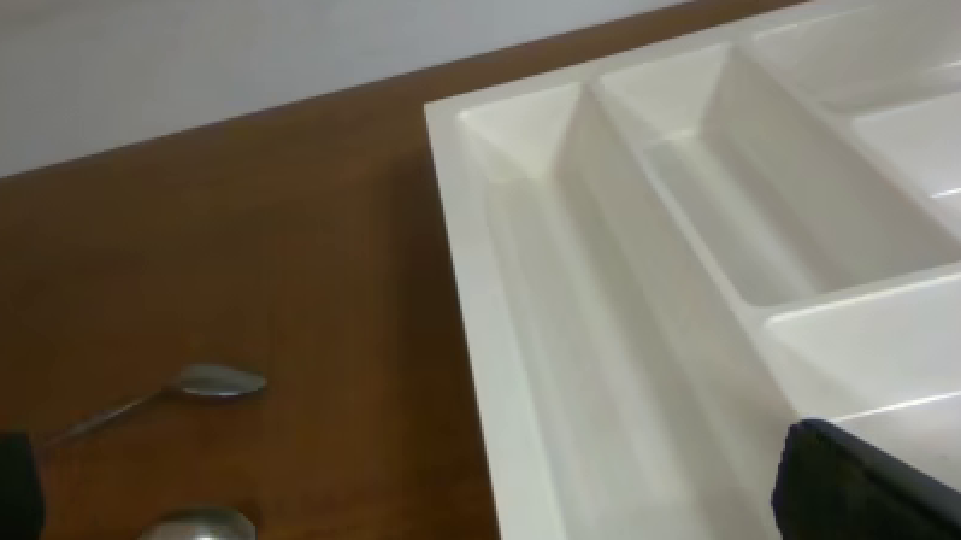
[request] Gripper needs clearance from the white container at <815, 213>. Right or left?
[reply] Left
[request] moving the gripper 0.36 m forward: do the fingertips end up short of the white container at <815, 213>?
[reply] No
